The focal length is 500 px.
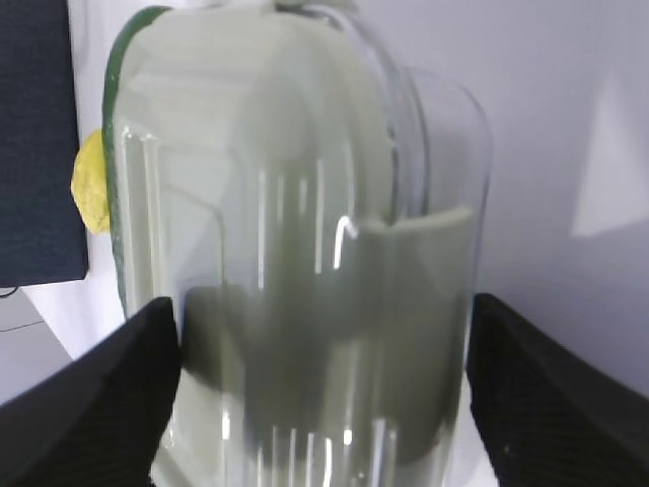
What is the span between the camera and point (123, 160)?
12.6cm

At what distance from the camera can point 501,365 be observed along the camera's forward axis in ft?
0.333

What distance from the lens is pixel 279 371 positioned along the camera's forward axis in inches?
3.80

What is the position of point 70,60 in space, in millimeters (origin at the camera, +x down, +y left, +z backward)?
(-122, 190, -372)

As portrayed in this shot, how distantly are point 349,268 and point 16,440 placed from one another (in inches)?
2.13

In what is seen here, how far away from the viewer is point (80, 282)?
1.590ft

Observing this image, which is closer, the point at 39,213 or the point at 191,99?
the point at 191,99

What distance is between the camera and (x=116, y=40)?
0.294m

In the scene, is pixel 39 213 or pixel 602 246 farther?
pixel 39 213

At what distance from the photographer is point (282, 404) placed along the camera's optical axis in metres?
0.098

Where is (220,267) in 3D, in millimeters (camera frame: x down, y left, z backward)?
(9, 22, -101)

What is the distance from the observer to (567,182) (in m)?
0.104

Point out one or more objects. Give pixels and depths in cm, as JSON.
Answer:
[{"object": "box", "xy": [305, 255], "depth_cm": 8.9}]

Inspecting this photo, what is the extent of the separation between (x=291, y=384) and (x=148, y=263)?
5.5 centimetres

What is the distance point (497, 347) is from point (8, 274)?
415 mm

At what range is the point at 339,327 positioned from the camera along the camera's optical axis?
9.1 cm
